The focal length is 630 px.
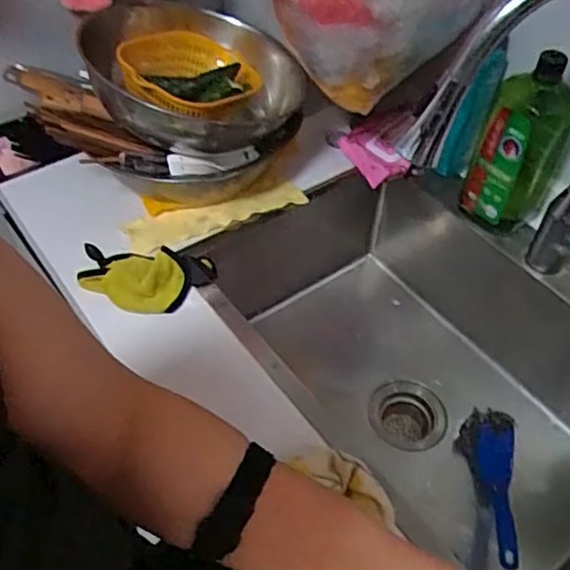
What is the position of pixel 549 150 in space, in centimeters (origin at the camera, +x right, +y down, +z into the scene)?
(33.9, -17.2, 80.7)

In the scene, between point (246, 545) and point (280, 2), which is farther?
point (280, 2)

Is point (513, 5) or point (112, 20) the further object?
point (112, 20)

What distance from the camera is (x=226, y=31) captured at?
93.1 centimetres

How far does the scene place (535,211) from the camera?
875 mm

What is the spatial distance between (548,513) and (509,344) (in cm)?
23.6

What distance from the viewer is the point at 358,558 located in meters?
0.41

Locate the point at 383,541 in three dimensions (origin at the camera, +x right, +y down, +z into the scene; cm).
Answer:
(6.4, 16.6, 41.4)

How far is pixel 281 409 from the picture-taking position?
27.68 inches

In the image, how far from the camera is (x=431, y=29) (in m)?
0.78

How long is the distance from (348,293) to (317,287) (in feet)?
0.18

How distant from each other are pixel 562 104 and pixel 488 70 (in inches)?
5.71

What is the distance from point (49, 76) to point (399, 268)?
0.62m

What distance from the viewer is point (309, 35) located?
0.75 m

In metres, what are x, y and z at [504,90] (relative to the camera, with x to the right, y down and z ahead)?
(0.273, -0.242, 0.783)

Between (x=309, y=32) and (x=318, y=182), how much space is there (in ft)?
0.85

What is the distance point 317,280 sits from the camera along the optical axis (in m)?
1.06

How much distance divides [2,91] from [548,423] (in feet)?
2.93

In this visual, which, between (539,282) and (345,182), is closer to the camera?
(539,282)

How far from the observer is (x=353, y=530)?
417 mm

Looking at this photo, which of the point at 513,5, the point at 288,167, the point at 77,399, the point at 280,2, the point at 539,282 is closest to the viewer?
the point at 77,399

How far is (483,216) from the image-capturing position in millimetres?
890

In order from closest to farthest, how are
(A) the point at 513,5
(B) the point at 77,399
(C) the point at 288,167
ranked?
1. (B) the point at 77,399
2. (A) the point at 513,5
3. (C) the point at 288,167
